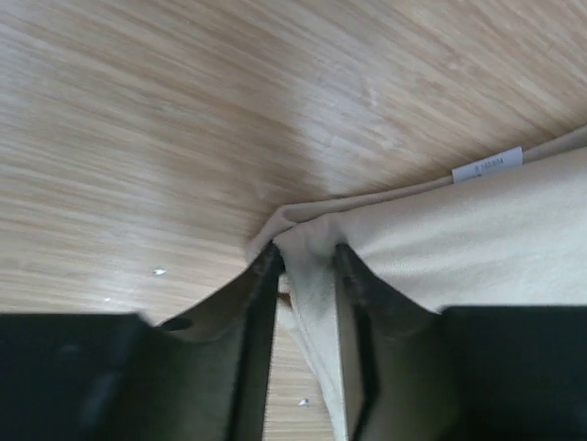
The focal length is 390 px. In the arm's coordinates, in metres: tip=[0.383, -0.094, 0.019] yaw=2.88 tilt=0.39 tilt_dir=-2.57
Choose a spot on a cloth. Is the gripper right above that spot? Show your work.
Cloth: at (533, 233)
Where the gripper would land: (308, 252)
Offset right in the picture: about 0.099 m
Offset up in the picture: about -0.006 m, after correcting for the viewing angle (in raw pixels, the point is above the landing spot)
Picture right, in the arm's axes = (cos(yaw), sin(yaw)) = (cos(2.88), sin(2.88)) = (-0.966, 0.259)
Picture up, in the arm's axes = (-sin(yaw), cos(yaw)) = (-0.259, -0.966)
Move = offset right * picture right + offset up * picture up = 0.099 * (-0.966, 0.259) + (-0.006) * (-0.259, -0.966) = (-0.094, 0.031) m
Goal = tip + move = (0.383, -0.094) + (-0.094, 0.031) = (0.289, -0.063) m
Distance to move = sqrt((-0.094)^2 + 0.031^2) = 0.099 m
Lined up (within 0.02 m)? 0.099 >= 0.02, so no
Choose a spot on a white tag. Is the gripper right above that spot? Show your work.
White tag: at (509, 159)
Where the gripper would land: (308, 252)
Offset right in the picture: about 0.085 m
Offset up in the picture: about 0.027 m
Picture right, in the arm's axes = (cos(yaw), sin(yaw)) = (cos(2.88), sin(2.88)) = (-0.966, 0.259)
Picture up, in the arm's axes = (-sin(yaw), cos(yaw)) = (-0.259, -0.966)
Move = offset right * picture right + offset up * picture up = 0.085 * (-0.966, 0.259) + 0.027 * (-0.259, -0.966) = (-0.089, -0.004) m
Goal = tip + move = (0.383, -0.094) + (-0.089, -0.004) = (0.294, -0.098) m
Distance to move = sqrt((-0.089)^2 + (-0.004)^2) = 0.089 m
Lined up (within 0.02 m)? 0.089 >= 0.02, so no
